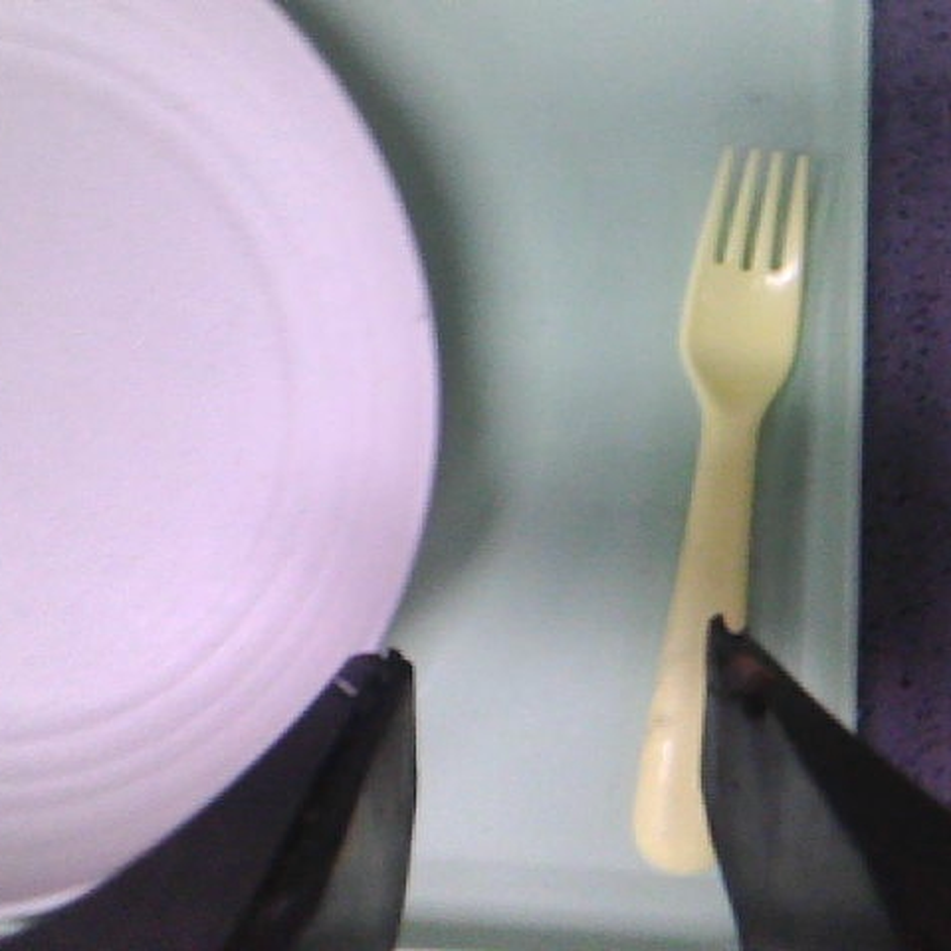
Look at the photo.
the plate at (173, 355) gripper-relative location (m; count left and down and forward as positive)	(+0.09, -0.01, +0.12)
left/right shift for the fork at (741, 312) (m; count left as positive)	-0.04
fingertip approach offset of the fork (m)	0.11
